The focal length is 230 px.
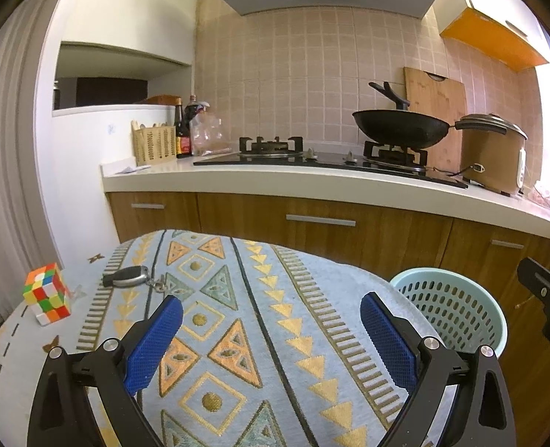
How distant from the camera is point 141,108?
693 mm

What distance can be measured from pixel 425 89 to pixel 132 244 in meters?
1.138

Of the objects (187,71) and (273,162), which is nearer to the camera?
(273,162)

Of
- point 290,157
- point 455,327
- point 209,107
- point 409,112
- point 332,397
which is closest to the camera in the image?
point 332,397

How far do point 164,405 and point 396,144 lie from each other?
733 millimetres

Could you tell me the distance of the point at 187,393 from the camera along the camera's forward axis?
0.140 m

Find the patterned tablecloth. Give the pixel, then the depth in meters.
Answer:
[235,322], 0.224 meters

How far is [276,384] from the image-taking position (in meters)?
0.157

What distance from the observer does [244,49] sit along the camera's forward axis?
0.848 meters

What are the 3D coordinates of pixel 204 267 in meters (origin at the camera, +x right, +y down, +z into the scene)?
(-0.102, 0.063, 0.309)

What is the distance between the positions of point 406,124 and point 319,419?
24.34 inches

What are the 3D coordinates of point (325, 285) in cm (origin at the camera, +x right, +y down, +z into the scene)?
(6.8, 8.1, 28.8)

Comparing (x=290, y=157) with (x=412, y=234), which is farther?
(x=290, y=157)

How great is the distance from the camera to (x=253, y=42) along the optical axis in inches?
32.46

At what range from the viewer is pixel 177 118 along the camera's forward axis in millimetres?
836

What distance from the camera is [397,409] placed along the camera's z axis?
0.121m

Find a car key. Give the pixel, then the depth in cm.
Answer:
(127,277), 25.7 cm

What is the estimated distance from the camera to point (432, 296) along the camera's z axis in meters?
0.402

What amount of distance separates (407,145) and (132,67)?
3.943 ft

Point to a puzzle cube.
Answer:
[46,294]
